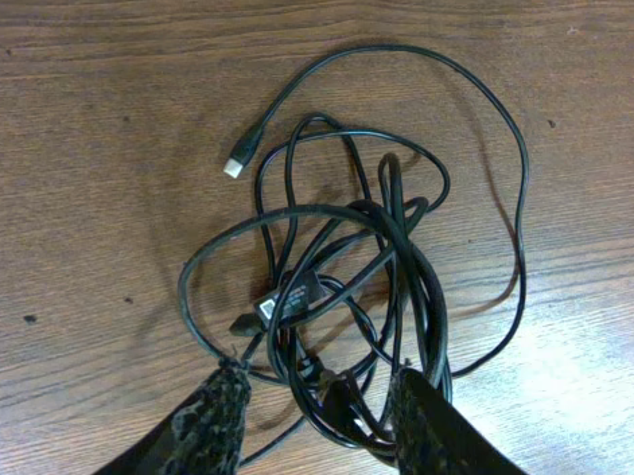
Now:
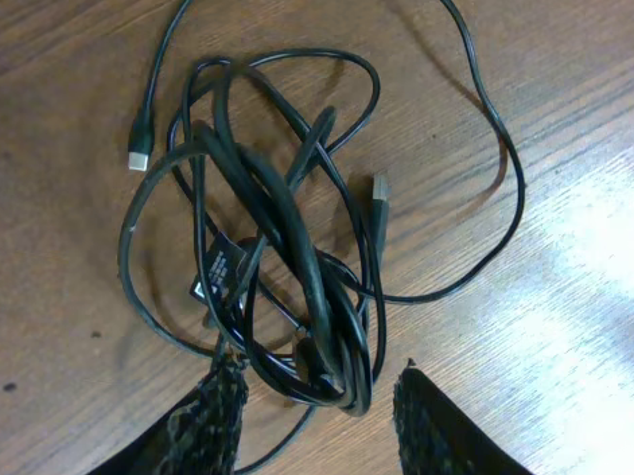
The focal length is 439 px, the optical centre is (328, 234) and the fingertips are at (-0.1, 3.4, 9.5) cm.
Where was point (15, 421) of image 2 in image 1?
[19, 352]
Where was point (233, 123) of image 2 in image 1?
[319, 168]
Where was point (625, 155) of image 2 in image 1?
[604, 312]
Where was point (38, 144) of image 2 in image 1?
[156, 121]
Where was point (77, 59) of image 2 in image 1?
[220, 67]
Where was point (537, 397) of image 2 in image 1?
out of view
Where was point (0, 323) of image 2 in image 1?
[50, 258]
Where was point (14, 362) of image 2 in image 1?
[45, 297]
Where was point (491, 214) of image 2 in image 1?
[489, 321]
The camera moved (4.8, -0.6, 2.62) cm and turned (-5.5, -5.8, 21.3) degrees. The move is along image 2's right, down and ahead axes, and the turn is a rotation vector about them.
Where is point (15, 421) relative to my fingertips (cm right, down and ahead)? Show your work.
In image 1: (19, 352)
Lens distortion: small
Without the rotation = (19, 352) rotated by (5.5, 5.8, -21.3) degrees = (138, 390)
Shift in x = 138 - 15 = 123 px
Pixels from centre = 138 - 328 = -190 px
Depth = (focal length * move right - pixels from centre * move ahead) / shift = (439 * 4.8 - (-190) * 2.62) / 123 = (2107.2 - (-497.8)) / 123 = 2605 / 123 = 21.2 cm
Right of the camera ~ -15.3 cm
Down from the camera ~ 9.2 cm
Offset = (right, down, depth) - fingertips = (-15.3, 9.2, 21.2) - (-0.1, 3.4, 9.5) = (-15.2, 5.8, 11.7) cm
Would closing now pinch that exact spot? no
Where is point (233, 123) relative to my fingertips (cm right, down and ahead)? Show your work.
In image 1: (319, 168)
Lens distortion: small
Without the rotation = (319, 168) rotated by (5.5, 5.8, -21.3) degrees = (331, 125)
Shift in x = 331 - 233 = 98 px
Pixels from centre = 331 - 328 = 3 px
Depth = (focal length * move right - pixels from centre * move ahead) / shift = (439 * 4.8 - 3 * 2.62) / 98 = (2107.2 - 7.86) / 98 = 2099.34 / 98 = 21.4 cm
Right of the camera = (x - centre x) * depth / focal length = (233 - 328) * 21.4 / 439 = -4.6 cm
Down from the camera = (y - centre y) * depth / focal length = (123 - 234) * 21.4 / 439 = -5.4 cm
Offset = (right, down, depth) - fingertips = (-4.6, -5.4, 21.4) - (-0.1, 3.4, 9.5) = (-4.5, -8.8, 11.9) cm
Would closing now pinch that exact spot? no
